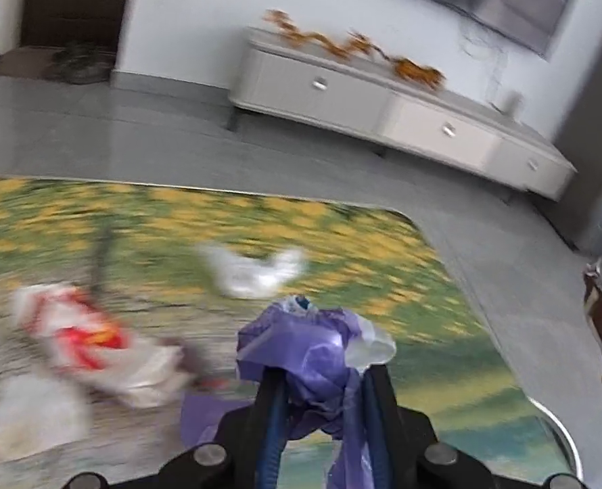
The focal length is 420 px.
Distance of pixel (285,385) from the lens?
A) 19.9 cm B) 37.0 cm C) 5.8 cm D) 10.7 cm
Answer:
D
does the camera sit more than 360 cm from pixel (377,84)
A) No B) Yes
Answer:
A
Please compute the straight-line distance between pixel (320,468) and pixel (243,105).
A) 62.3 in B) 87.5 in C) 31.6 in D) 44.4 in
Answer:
A
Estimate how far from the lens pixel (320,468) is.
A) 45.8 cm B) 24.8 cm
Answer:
B
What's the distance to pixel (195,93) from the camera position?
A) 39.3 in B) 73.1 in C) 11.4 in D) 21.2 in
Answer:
B
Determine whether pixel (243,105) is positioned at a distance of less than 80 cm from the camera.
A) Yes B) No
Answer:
B
